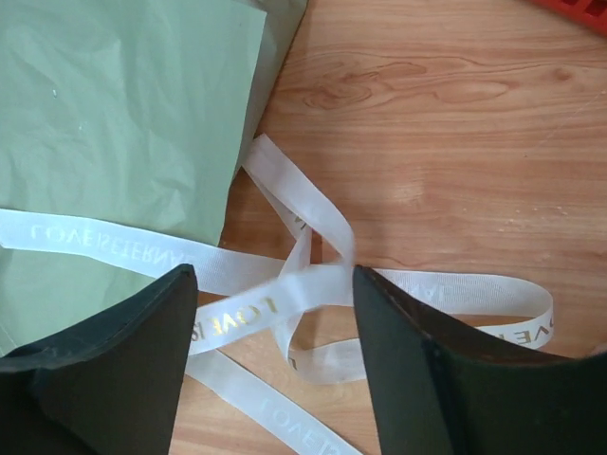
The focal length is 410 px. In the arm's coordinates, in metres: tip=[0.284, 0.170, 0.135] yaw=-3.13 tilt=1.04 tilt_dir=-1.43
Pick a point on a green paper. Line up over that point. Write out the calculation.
Green paper: pixel (130, 81)
Going straight down, the gripper lands at: (312, 278)
Gap right in the image ≈ -0.088 m
Gap up in the image ≈ 0.109 m
Image right, in the arm's axes = (cos(yaw), sin(yaw)) = (cos(-3.13), sin(-3.13)) = (-1.000, -0.012)
Image up, in the arm's axes = (-sin(yaw), cos(yaw)) = (0.012, -1.000)
Move = gap right × image right + gap up × image up = -0.088 × (-1.000, -0.012) + 0.109 × (0.012, -1.000) = (0.089, -0.108) m
Goal = tip + move = (0.284, 0.170) + (0.089, -0.108) = (0.373, 0.062) m
Distance to move = √(0.089² + (-0.108)²) = 0.140 m
Lined up to begin with (within 0.02 m)? 0.140 ≥ 0.02, so no
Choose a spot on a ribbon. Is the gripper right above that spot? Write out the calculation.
Ribbon: pixel (233, 275)
Going straight down, the gripper lands at: (312, 278)
Gap right in the image ≈ -0.037 m
Gap up in the image ≈ 0.002 m
Image right, in the arm's axes = (cos(yaw), sin(yaw)) = (cos(-3.13), sin(-3.13)) = (-1.000, -0.012)
Image up, in the arm's axes = (-sin(yaw), cos(yaw)) = (0.012, -1.000)
Move = gap right × image right + gap up × image up = -0.037 × (-1.000, -0.012) + 0.002 × (0.012, -1.000) = (0.037, -0.002) m
Goal = tip + move = (0.284, 0.170) + (0.037, -0.002) = (0.321, 0.168) m
Distance to move = √(0.037² + (-0.002)²) = 0.037 m
Lined up (within 0.02 m)? 0.037 ≥ 0.02, so no
